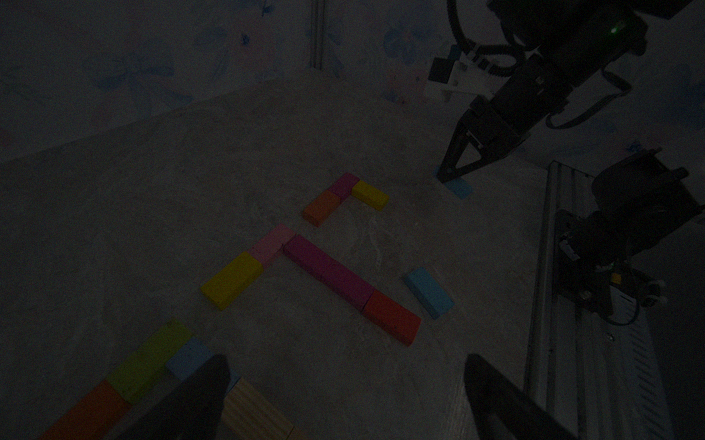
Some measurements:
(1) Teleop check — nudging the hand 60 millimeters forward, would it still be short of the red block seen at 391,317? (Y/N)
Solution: Y
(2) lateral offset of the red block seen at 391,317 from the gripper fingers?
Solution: Around 49 millimeters to the right.
